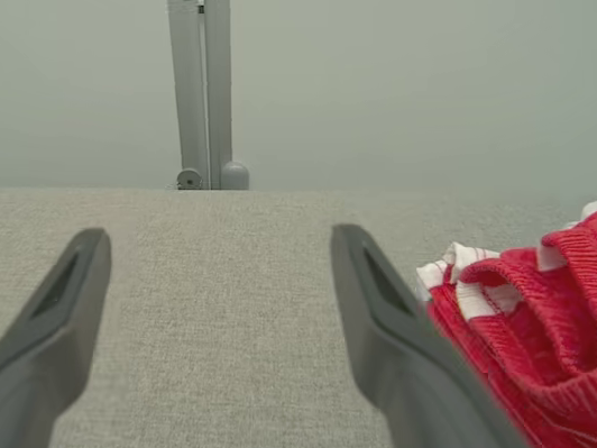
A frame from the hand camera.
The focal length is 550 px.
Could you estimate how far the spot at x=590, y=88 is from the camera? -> I'd say 74.7 centimeters.
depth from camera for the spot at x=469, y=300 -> Roughly 27.4 centimeters from the viewpoint.
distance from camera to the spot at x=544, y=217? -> Estimated at 45.0 centimeters.
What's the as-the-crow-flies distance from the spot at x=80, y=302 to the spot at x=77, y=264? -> Looks like 1.0 centimeters.
